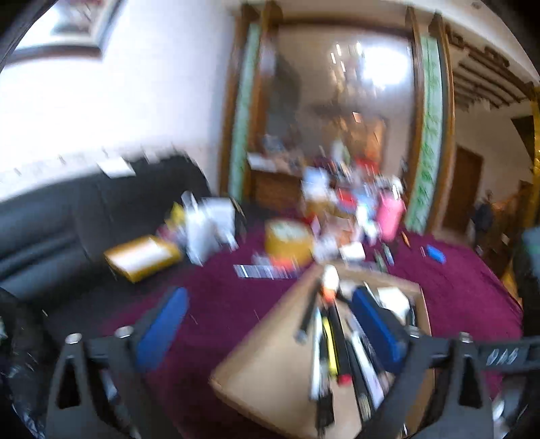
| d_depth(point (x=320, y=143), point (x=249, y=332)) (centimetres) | 123 |
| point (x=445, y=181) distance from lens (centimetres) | 101 |
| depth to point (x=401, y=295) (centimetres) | 29 |
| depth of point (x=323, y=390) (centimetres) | 15 |
